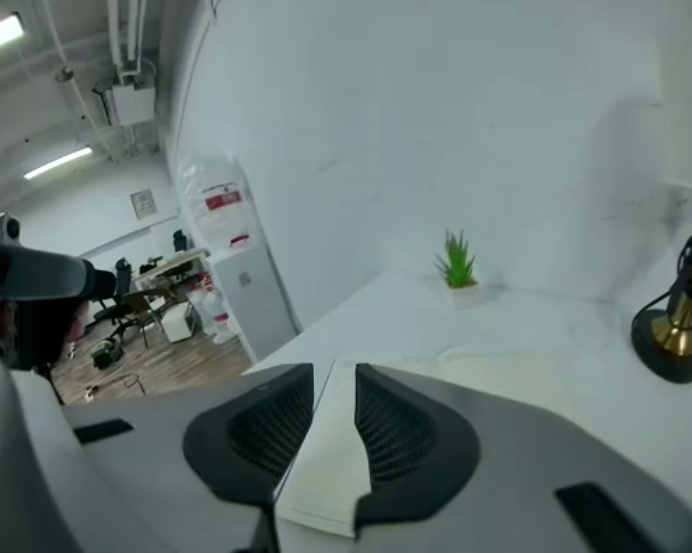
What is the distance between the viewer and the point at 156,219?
3753 mm

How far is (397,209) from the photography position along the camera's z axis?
1.511 ft

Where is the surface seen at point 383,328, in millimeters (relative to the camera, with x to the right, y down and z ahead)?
(66, 92, 370)

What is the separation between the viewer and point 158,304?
196.4 centimetres

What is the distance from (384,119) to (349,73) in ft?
0.50

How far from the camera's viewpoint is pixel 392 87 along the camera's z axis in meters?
0.33

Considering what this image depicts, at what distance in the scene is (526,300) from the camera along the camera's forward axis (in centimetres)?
31.7

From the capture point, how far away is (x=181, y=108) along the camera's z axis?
135.2cm

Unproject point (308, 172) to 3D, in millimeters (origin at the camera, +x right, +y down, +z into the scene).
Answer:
(-114, -321, 604)

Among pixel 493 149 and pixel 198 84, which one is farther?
pixel 198 84

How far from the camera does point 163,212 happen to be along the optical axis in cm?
382.9

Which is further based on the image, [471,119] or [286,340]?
[286,340]

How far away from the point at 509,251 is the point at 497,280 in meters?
0.07

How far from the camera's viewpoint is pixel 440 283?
0.44 meters

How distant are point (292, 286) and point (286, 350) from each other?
0.69 meters

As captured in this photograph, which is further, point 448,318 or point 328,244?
point 328,244

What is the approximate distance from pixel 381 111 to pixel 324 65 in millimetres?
226

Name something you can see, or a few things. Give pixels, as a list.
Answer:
- cream page [318,466]
